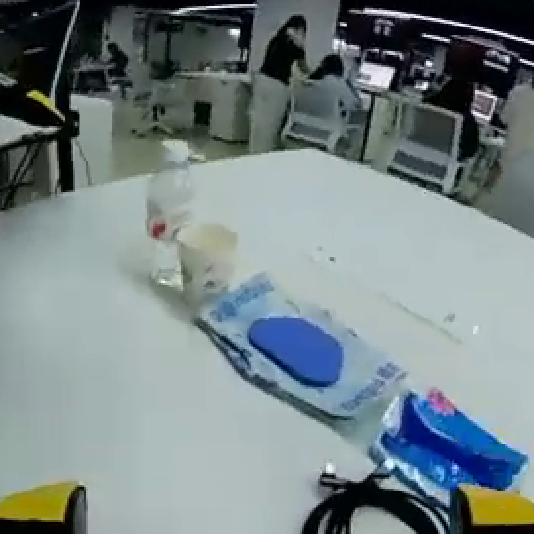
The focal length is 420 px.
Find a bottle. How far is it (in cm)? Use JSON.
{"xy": [169, 195], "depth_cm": 45.1}
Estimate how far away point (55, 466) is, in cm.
28.4
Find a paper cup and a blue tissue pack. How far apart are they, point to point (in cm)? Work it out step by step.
Paper cup: at (205, 244), depth ≈ 46.2 cm
Blue tissue pack: at (273, 338), depth ≈ 43.3 cm
Gap across the image ≈ 12.9 cm
Depth gap = 46.2 − 43.3 = 2.9 cm
Distance = √(gap across the image² + depth gap²) = √(12.9² + 2.9²) = 13.2 cm
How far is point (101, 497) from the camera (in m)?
0.27
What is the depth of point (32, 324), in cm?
42.2
